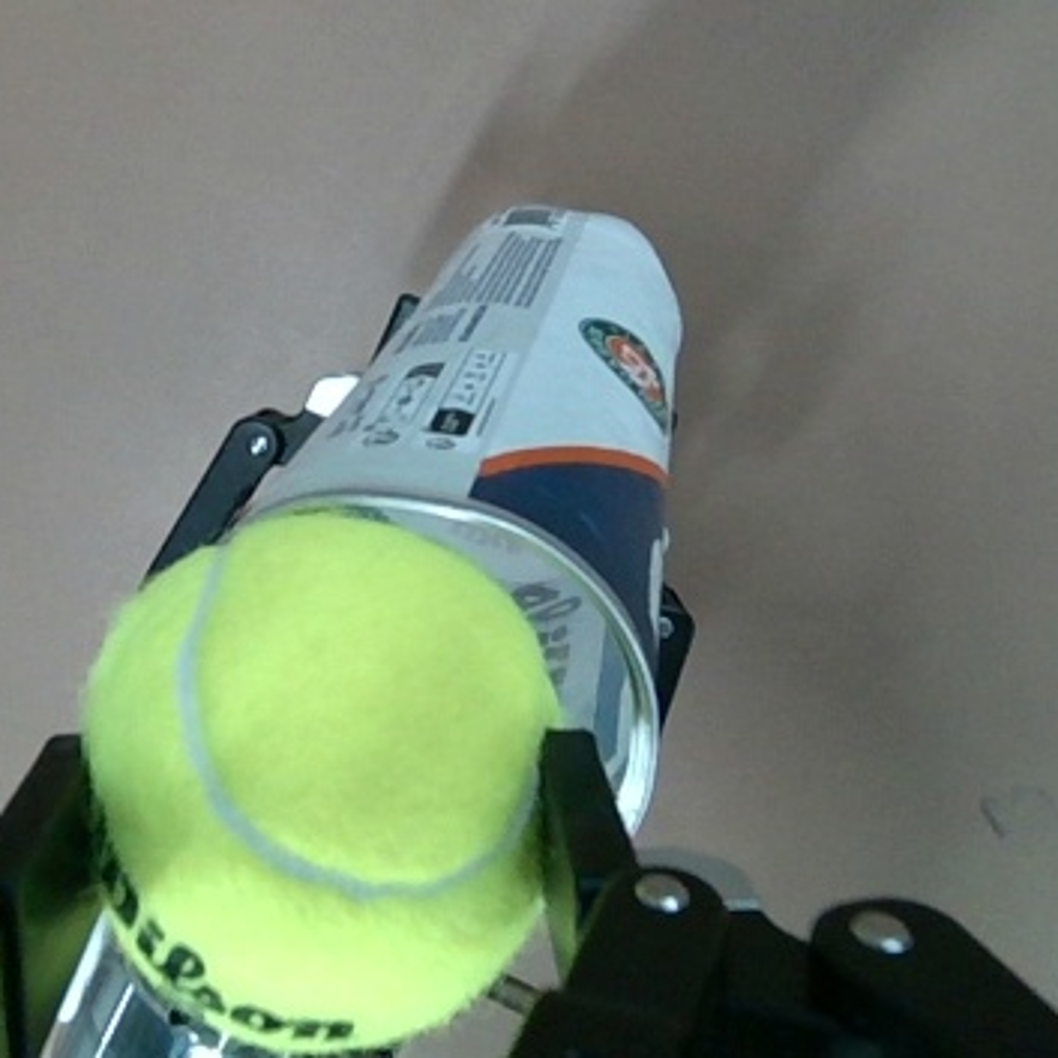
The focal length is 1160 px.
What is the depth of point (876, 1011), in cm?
9.6
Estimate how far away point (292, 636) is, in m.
0.144
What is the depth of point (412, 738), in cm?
13.9
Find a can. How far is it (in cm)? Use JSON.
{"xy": [505, 427], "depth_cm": 19.7}
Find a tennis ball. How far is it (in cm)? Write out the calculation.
Location: (319, 705)
Edges: (94, 783), (534, 783)
Size in the image = 534 − 94 = 440 px
True size ≈ 5.4 cm
Depth = focal length × true size / size in the image = 1160 × 5.4 / 440 = 14.2 cm
